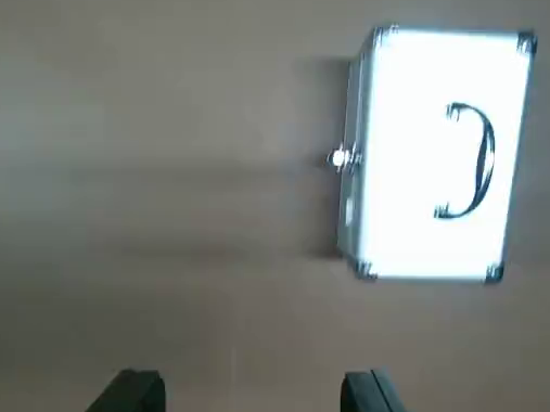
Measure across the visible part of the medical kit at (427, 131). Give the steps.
Real span ≈ 25.7 cm
Edges: (406, 277), (443, 31)
Apparent span = √((443 − 406)² + (277 − 31)²) = 249 px
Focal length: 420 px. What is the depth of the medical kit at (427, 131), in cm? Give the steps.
Distance from the camera = focal length × real span ÷ apparent span = 420 × 25.7 ÷ 249 = 43.3 cm
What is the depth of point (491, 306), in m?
0.603
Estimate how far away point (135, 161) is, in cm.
56.8
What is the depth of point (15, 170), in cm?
57.3
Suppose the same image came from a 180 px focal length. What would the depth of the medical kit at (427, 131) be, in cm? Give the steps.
Distance from the camera = focal length × real span ÷ apparent span = 180 × 25.7 ÷ 249 = 18.6 cm
